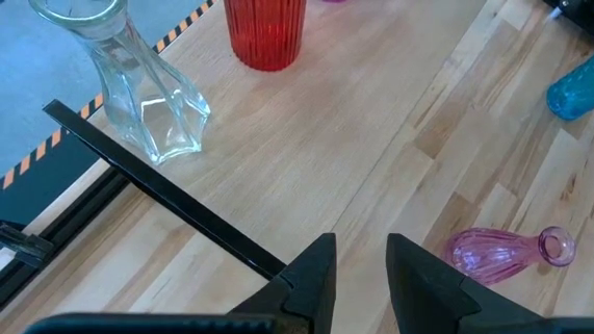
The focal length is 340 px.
<question>If this photo were rotated a quarter turn clockwise, which part would the pink vase at (x=489, y=253) end up in, top or bottom?</question>
<answer>Bottom</answer>
<question>If a robot wrongly reported which side of the ribbed red vase at (x=264, y=21) the pink vase at (x=489, y=253) is on, what did it report, right or left?</question>
<answer>Left</answer>
<question>Taking x as the pixel column, increasing rightward, which object would argmin over x return: the black metal bar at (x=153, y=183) or the ribbed red vase at (x=264, y=21)?</question>
<answer>The black metal bar</answer>
<question>Splitting the photo down the middle, which half would be wrong to throw away if the black metal bar is needed, right or left?</question>
<answer>Left</answer>
<question>If a radar at the camera scanned the scene, which of the pink vase at (x=489, y=253) or the black metal bar would give the shorter echo delay?</question>
<answer>The black metal bar</answer>
